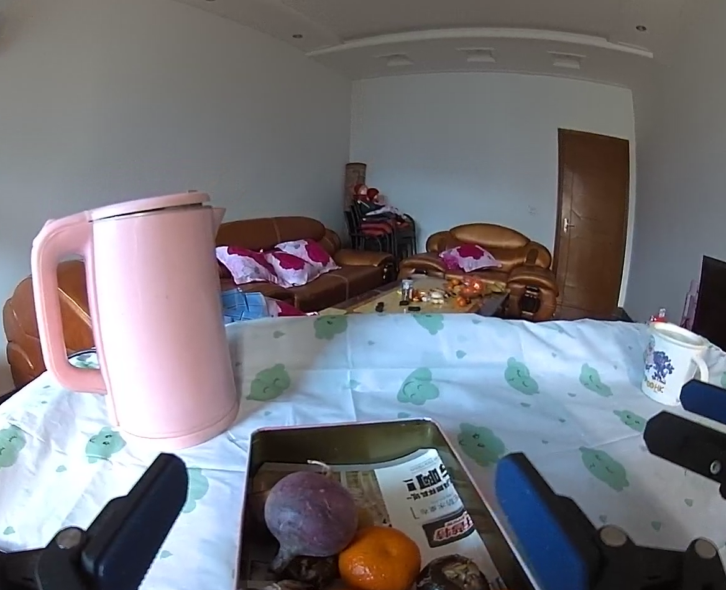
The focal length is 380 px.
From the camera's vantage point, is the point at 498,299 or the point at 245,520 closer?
the point at 245,520

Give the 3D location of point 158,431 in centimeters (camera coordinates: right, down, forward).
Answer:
(-19.0, 12.1, 29.8)

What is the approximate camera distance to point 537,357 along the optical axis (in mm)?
485

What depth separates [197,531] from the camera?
0.209 meters

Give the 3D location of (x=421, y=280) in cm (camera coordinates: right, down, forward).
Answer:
(40.4, -10.4, 263.6)

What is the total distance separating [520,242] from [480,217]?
2.237 ft

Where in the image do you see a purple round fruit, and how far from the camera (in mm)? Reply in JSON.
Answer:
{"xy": [309, 514], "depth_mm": 166}

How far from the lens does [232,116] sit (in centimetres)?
296.5

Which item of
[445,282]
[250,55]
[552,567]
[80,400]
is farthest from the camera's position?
[250,55]

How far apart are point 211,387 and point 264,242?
2.868 metres

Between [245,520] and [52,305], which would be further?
[52,305]

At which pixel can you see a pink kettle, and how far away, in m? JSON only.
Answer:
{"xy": [151, 321], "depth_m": 0.286}

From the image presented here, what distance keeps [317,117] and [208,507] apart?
4457mm

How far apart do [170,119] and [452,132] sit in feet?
10.253

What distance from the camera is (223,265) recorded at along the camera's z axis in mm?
2479

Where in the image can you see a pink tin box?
(251, 546)

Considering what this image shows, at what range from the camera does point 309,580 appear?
164mm

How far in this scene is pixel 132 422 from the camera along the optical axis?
0.296 meters

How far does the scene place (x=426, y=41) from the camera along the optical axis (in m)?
3.322

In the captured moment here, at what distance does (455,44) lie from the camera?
3.281 meters
